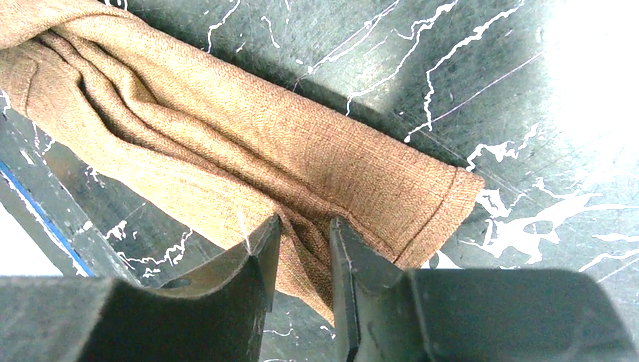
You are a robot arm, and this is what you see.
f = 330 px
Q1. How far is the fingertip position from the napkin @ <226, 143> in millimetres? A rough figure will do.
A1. 50

